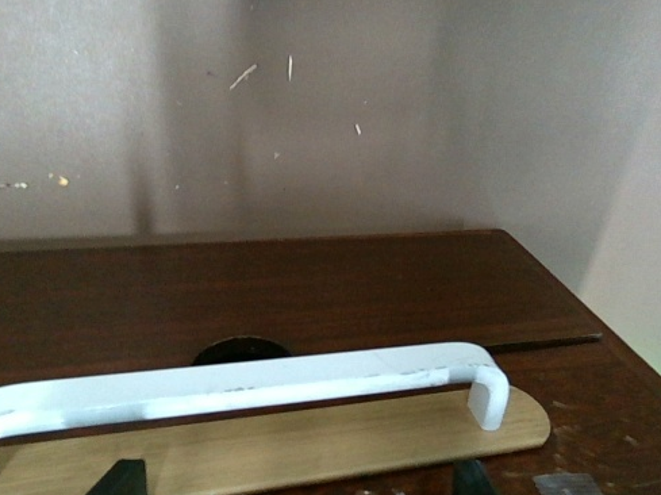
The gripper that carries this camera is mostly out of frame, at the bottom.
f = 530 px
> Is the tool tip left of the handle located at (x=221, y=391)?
No
